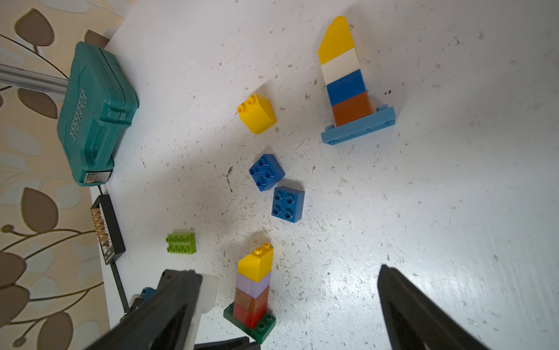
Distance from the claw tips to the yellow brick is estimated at 18cm.
